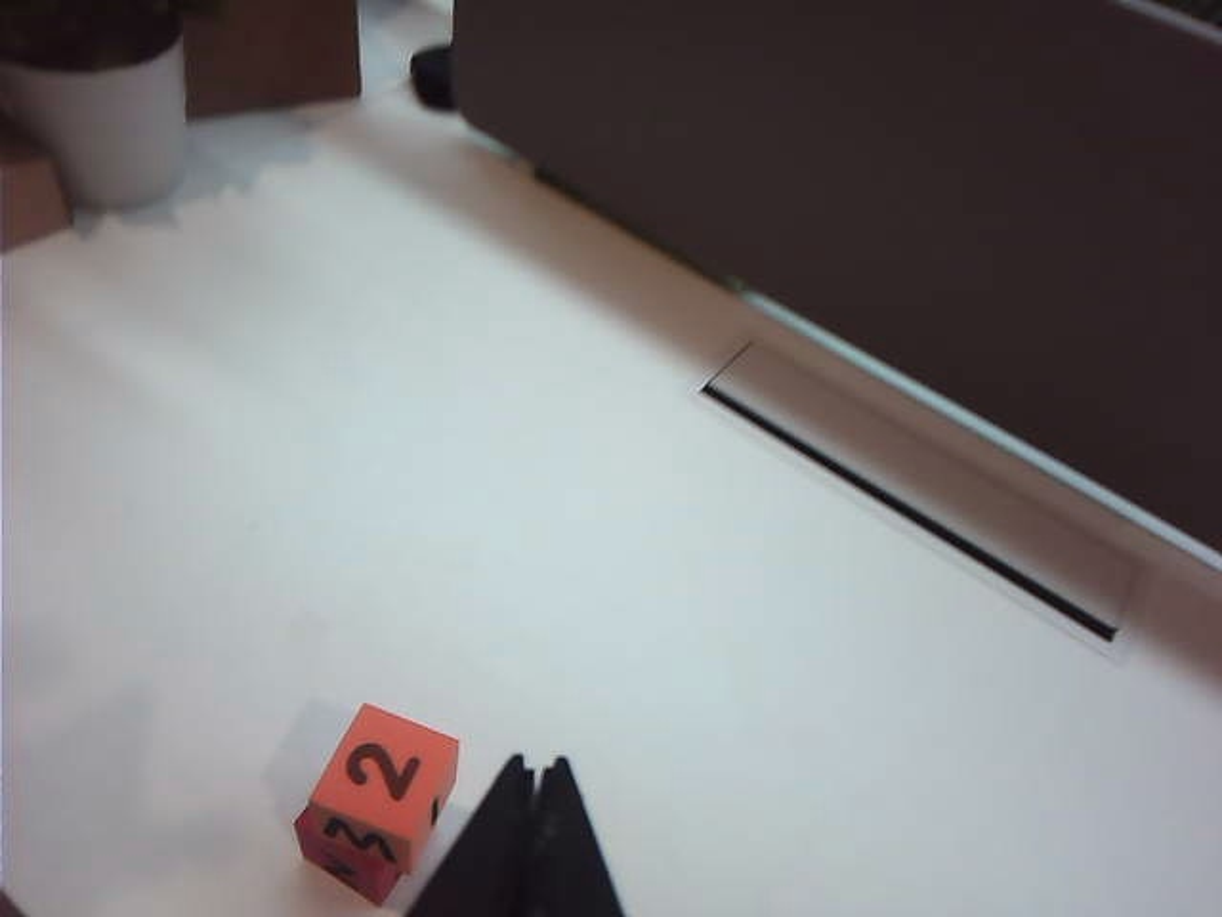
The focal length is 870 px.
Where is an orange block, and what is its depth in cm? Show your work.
Location: (384, 788)
Endpoints: (332, 760), (439, 811)
Apparent size = √((439 - 332)² + (811 - 760)²) = 119 px
Actual size ≈ 5.4 cm
Depth = focal length · actual size / apparent size = 870 · 5.4 / 119 = 39.5 cm
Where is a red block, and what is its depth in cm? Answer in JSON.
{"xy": [367, 874], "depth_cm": 42.4}
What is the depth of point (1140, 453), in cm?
67.9
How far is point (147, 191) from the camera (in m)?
0.78
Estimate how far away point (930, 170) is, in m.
0.65
